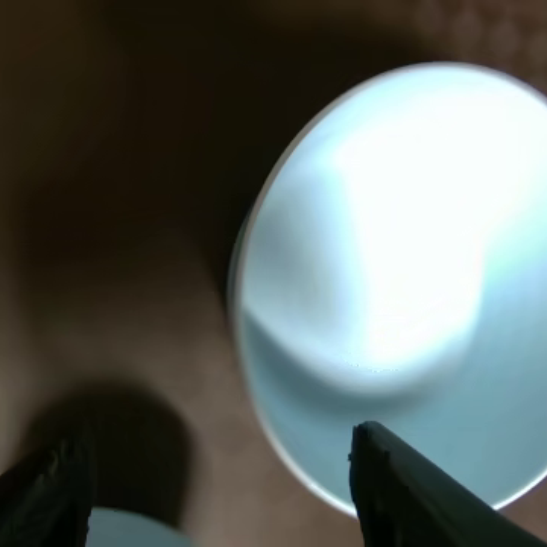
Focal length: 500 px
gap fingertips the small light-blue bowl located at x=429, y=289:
11.7 cm
